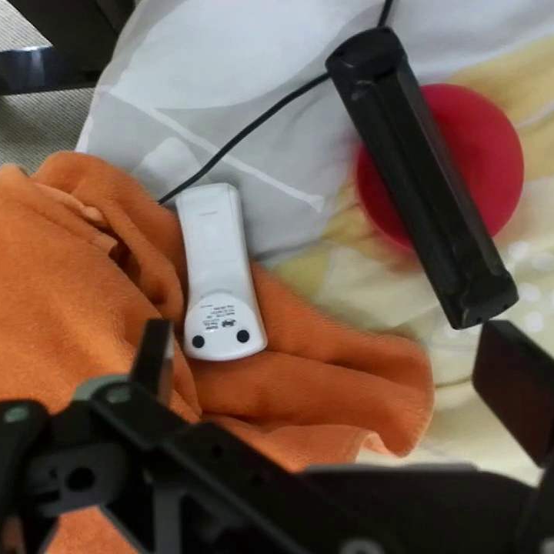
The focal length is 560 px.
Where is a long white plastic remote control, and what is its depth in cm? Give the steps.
Pixel: (223, 322)
Edges: (203, 186), (227, 359)
Apparent size = sqrt((227 - 203)**2 + (359 - 186)**2) = 175 px
Actual size ~ 13.0 cm
Distance = focal length * actual size / apparent size = 560 * 13.0 / 175 = 41.6 cm
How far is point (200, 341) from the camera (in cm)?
40.7
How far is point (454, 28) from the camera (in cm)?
41.5
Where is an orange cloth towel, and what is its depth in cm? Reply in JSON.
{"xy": [8, 308], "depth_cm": 38.4}
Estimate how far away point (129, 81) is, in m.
0.437
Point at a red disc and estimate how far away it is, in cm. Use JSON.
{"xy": [473, 121], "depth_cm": 38.9}
